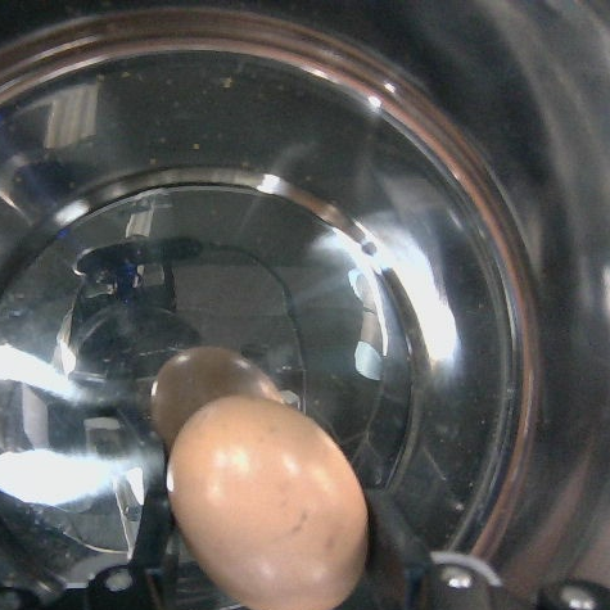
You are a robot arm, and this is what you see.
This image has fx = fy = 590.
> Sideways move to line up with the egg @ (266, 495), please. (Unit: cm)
left by 0.4 centimetres
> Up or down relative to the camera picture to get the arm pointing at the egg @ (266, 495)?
up
